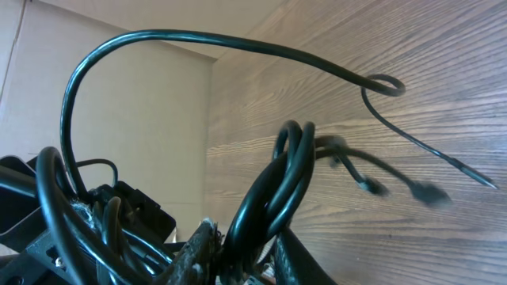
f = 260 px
Right or left: which way to slide the gripper toward the black plug at (426, 193)?
Right
Report the distance the black plug at (426, 193) lies ahead of the fingertips along the gripper's heading. Use inches. No need to be exact. Don't use digits.
Nine inches
